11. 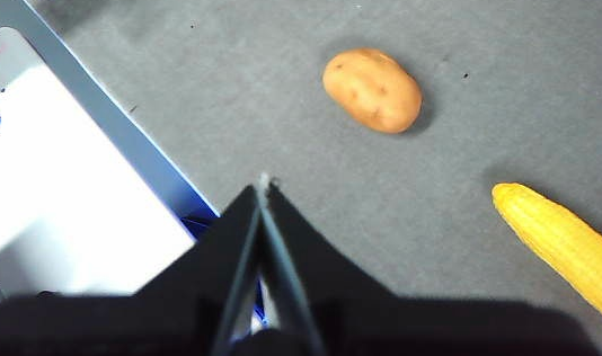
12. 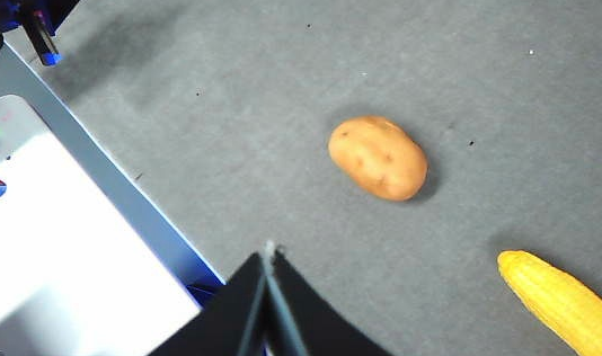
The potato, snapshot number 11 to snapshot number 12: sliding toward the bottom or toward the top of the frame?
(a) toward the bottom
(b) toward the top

a

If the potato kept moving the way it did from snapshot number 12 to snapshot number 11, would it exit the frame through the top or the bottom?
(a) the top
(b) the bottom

a

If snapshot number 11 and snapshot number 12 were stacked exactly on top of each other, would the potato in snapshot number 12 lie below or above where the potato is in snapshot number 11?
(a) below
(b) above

a

